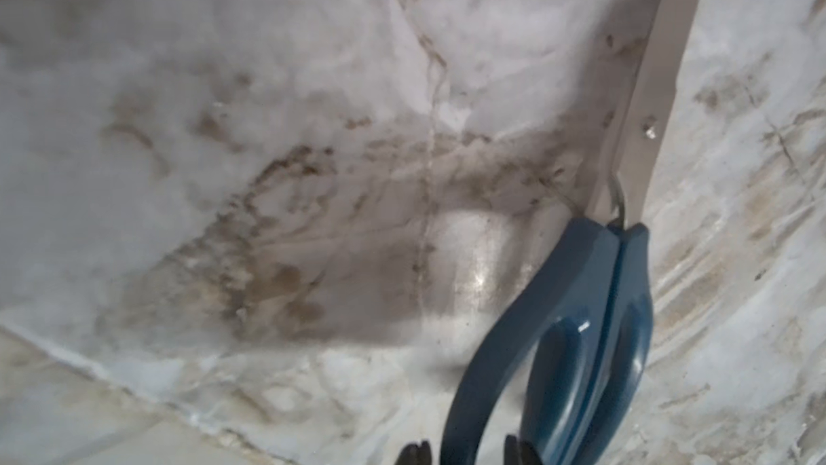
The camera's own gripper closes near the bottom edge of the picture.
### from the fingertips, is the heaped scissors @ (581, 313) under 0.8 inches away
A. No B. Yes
A. No

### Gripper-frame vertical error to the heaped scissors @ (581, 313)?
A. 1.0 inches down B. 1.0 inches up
B. 1.0 inches up

